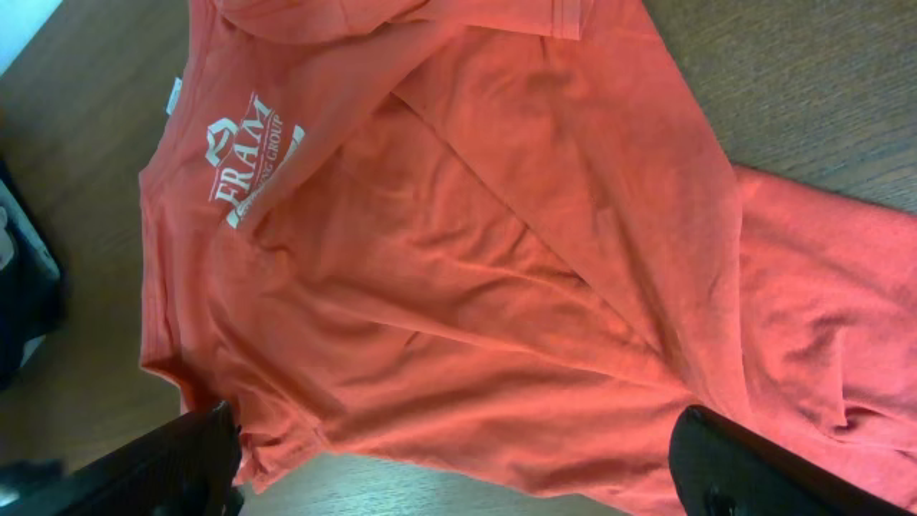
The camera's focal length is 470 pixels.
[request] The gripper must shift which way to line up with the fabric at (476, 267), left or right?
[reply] right
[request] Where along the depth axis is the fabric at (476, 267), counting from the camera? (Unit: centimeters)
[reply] 31.5 centimeters
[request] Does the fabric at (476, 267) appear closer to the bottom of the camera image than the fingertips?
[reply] no
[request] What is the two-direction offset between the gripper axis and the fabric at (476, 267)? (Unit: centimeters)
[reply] right 1.3 centimeters; down 6.6 centimeters
